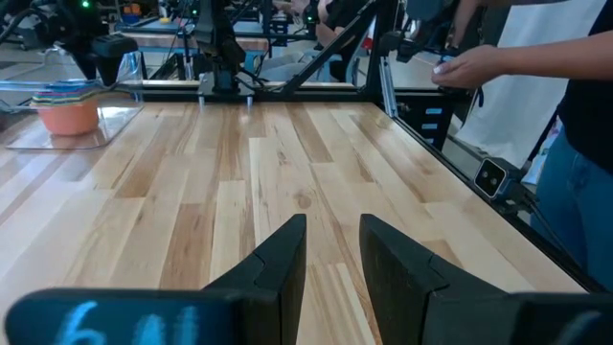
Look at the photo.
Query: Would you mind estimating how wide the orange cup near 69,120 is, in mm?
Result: Just about 53 mm.
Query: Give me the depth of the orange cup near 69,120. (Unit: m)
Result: 0.499 m from the camera.
